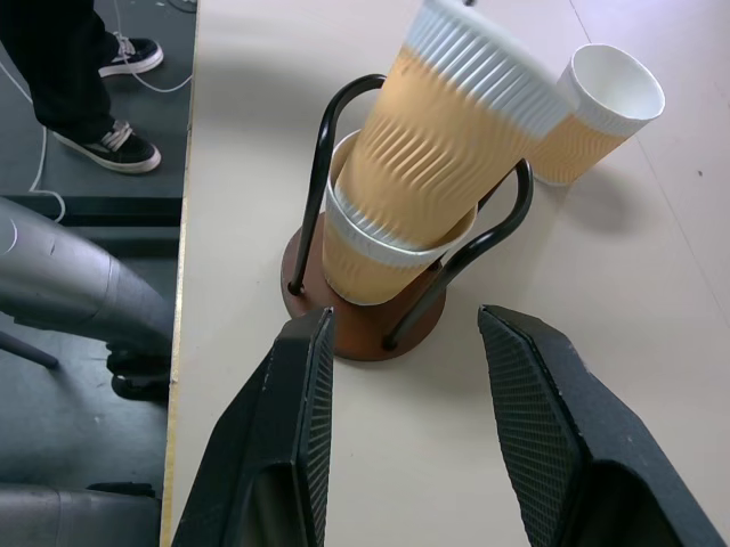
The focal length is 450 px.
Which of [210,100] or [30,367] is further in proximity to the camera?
[30,367]

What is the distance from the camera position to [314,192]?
0.19 meters

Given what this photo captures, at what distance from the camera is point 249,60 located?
360 mm

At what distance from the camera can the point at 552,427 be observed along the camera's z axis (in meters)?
0.07

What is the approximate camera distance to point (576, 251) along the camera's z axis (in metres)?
0.35

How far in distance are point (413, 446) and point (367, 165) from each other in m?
0.16

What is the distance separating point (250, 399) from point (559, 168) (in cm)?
35.3

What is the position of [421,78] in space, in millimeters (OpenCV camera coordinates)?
(21, -66, 149)

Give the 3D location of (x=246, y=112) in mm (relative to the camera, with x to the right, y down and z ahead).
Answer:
(-85, -122, 336)

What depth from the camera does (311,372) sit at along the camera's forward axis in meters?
0.07

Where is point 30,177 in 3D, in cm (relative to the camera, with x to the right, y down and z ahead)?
(-84.2, -24.8, 113.4)

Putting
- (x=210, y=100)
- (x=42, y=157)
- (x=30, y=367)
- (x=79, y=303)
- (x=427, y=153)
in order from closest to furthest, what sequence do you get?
(x=427, y=153)
(x=210, y=100)
(x=79, y=303)
(x=30, y=367)
(x=42, y=157)

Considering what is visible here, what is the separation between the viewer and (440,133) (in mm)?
155

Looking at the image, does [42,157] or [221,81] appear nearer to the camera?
[221,81]

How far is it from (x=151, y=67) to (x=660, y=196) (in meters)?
1.41

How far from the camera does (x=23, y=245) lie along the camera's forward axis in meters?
0.39

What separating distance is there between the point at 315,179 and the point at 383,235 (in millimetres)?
38

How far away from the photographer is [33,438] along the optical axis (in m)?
0.90

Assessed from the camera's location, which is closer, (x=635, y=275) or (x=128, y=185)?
(x=635, y=275)

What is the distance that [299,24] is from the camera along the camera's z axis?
1.286 feet

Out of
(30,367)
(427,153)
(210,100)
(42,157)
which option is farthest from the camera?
(42,157)

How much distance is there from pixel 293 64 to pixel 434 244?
24.6 centimetres

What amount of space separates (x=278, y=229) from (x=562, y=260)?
0.703ft
